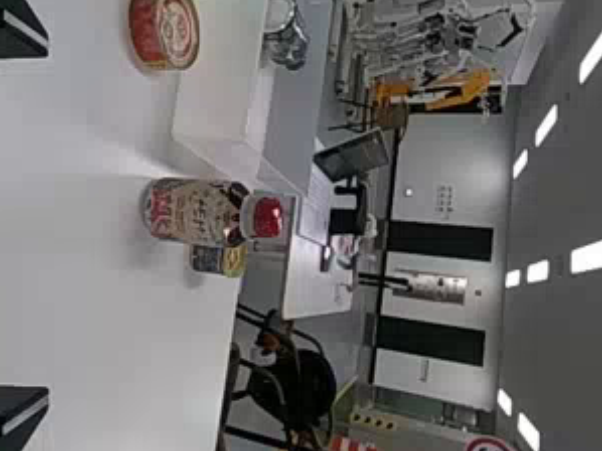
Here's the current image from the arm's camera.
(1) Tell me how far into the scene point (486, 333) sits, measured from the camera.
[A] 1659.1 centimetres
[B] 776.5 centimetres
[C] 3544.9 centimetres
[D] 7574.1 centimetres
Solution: [B]
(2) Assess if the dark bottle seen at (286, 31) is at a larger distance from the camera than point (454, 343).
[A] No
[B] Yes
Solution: [A]
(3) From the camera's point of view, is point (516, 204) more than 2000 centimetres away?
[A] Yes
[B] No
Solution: [B]
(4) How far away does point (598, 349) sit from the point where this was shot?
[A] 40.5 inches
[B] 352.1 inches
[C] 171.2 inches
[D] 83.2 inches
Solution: [C]
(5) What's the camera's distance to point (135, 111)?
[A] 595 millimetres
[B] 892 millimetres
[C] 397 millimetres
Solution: [C]
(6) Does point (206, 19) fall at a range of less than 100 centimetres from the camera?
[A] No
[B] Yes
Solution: [B]
